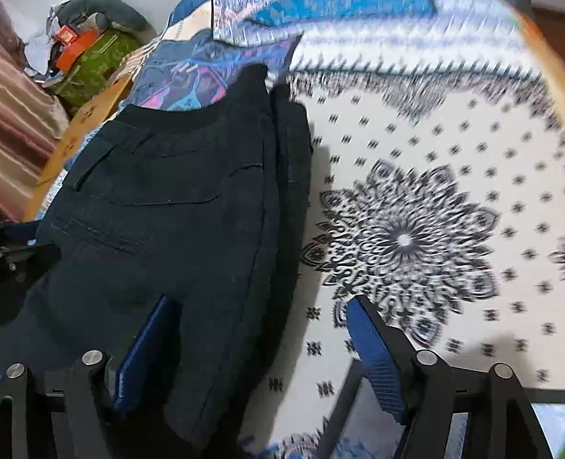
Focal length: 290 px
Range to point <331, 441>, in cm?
around 8.8 cm
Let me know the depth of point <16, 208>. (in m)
around 1.084 m
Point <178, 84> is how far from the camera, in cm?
around 27.3 cm
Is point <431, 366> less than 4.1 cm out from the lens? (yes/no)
no
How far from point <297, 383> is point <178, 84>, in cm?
around 30.2 cm
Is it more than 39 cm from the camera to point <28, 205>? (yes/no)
yes
